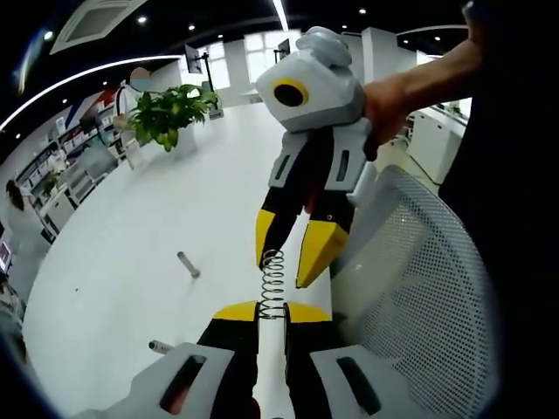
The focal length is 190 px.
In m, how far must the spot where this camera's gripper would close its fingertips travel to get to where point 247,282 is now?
0.16

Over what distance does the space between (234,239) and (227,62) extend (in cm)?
564.4

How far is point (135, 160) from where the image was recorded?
686 millimetres

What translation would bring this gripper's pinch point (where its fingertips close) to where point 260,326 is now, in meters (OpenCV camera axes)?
(-0.023, 0.085, 0.098)

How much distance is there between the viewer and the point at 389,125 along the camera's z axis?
0.486 ft

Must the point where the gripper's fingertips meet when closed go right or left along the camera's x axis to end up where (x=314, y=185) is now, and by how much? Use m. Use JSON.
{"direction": "right", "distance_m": 0.032}

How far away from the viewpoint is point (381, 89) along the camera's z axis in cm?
13.5

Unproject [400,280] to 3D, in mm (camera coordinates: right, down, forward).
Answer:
(146, 73, 171)

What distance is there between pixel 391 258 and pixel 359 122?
0.16 m

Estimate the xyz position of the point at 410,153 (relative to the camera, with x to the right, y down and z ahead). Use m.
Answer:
(2.004, -0.960, 2.089)

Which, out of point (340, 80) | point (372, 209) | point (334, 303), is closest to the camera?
point (340, 80)

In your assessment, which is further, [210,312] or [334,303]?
[334,303]

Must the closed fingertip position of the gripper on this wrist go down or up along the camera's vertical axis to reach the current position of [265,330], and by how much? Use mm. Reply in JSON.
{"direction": "down", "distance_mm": 88}

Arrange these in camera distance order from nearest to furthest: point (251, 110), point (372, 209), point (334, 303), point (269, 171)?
point (372, 209)
point (334, 303)
point (269, 171)
point (251, 110)

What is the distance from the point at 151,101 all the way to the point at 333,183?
0.76m

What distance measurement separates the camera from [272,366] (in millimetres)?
172

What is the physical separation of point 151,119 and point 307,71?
2.208ft

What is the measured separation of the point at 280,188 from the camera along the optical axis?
154 millimetres

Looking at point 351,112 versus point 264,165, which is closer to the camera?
point 351,112

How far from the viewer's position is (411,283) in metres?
0.15

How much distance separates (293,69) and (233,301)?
10.86 inches

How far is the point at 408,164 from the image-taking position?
2000 millimetres

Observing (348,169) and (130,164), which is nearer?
(348,169)

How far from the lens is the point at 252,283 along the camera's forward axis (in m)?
0.26

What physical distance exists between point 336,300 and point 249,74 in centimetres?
548.6

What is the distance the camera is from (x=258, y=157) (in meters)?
0.57

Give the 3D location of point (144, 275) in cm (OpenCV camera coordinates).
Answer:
(-25.2, 11.1, 28.0)
